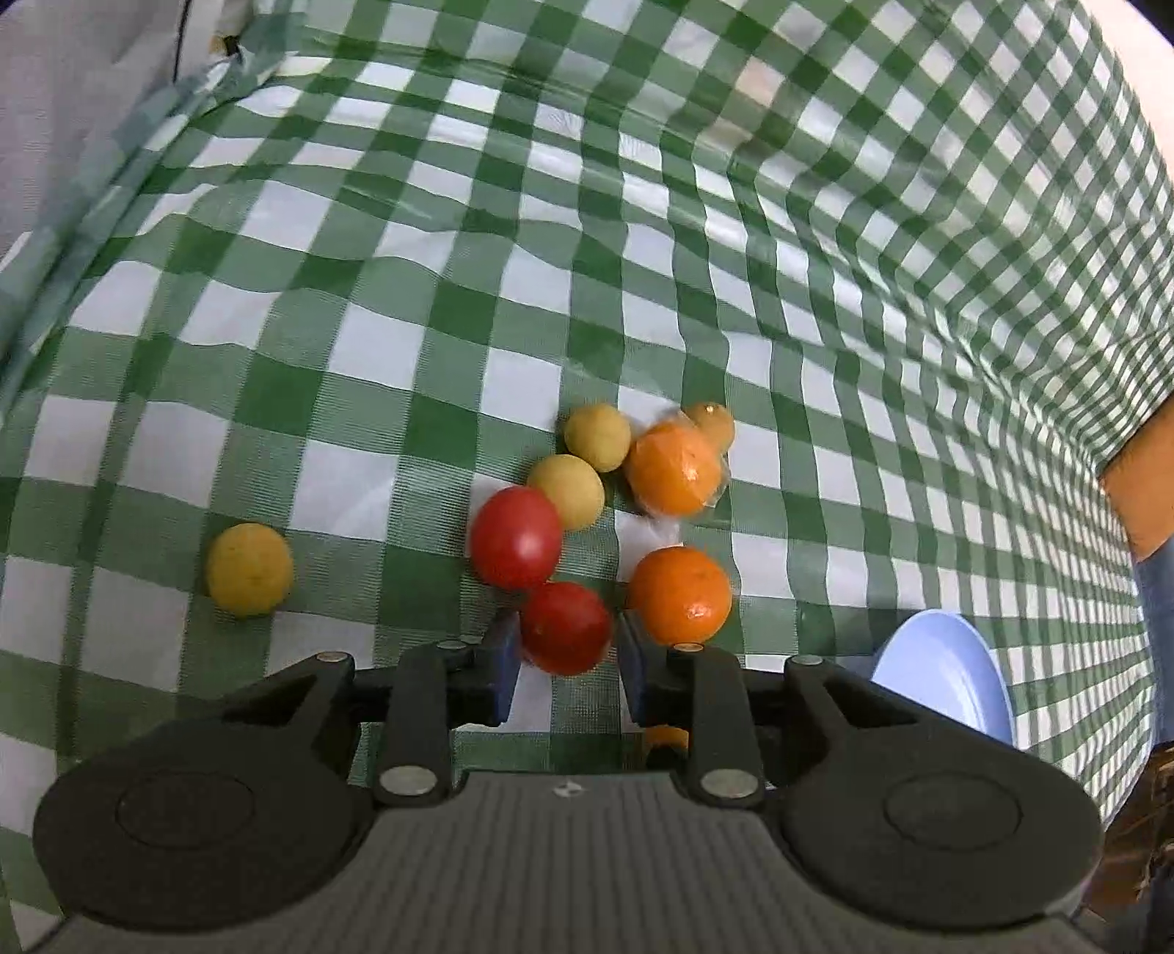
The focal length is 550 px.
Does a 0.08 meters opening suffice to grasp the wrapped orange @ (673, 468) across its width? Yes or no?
Yes.
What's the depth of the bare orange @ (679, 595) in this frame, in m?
0.19 meters.
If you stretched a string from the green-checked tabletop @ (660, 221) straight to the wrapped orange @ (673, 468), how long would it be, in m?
0.19 meters.
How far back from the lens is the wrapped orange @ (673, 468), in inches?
8 inches.
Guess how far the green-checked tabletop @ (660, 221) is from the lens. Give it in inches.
12 inches.
